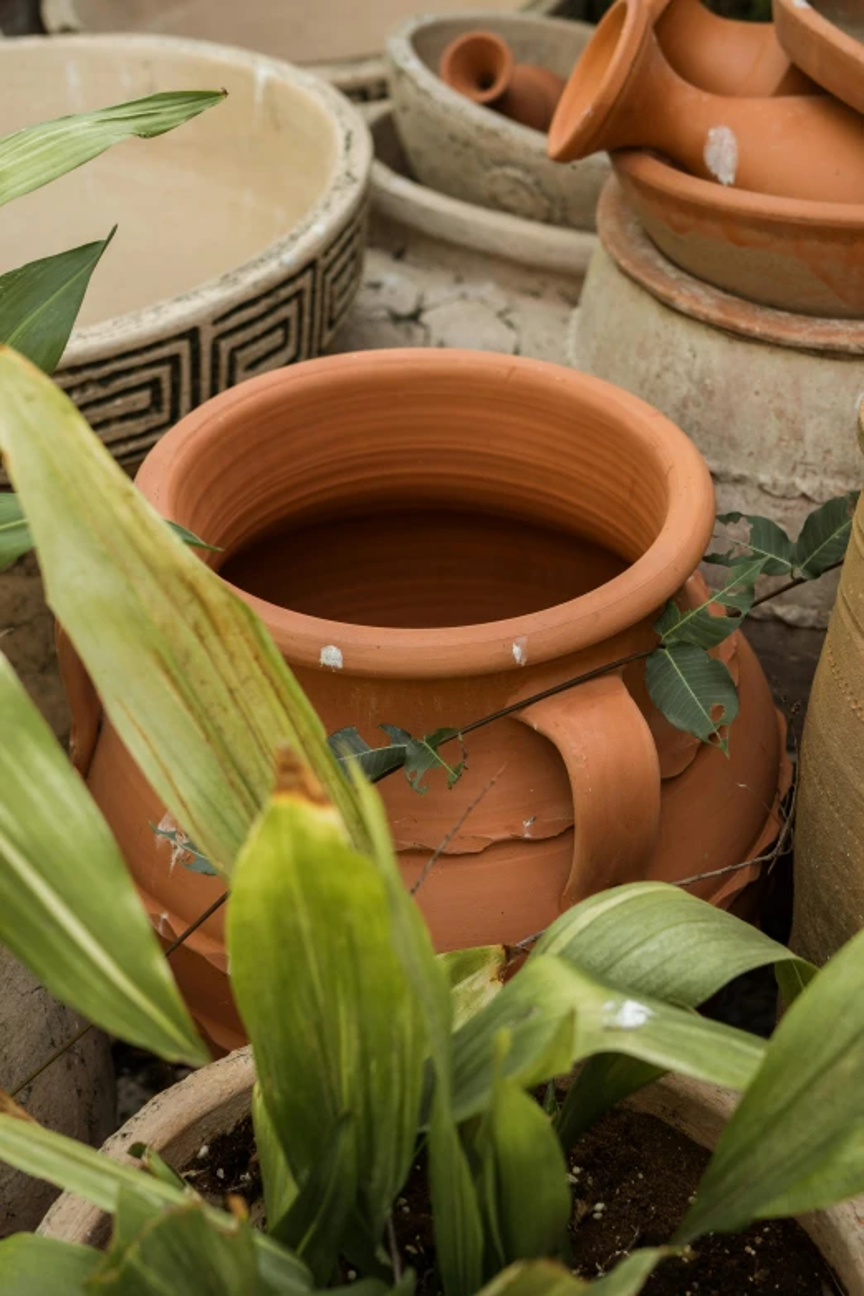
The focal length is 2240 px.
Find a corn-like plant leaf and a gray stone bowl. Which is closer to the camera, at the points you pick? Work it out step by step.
Corn-like plant leaf: pixel (326, 995), depth: about 103.0 cm
Gray stone bowl: pixel (480, 131), depth: about 204.2 cm
Comparison: 103.0 < 204.2
Closer to the camera: corn-like plant leaf
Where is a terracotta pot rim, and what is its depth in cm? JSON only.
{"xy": [485, 636], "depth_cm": 131.6}
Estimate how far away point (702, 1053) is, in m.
1.06
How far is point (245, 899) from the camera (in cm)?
99.1
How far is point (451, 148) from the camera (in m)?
2.08
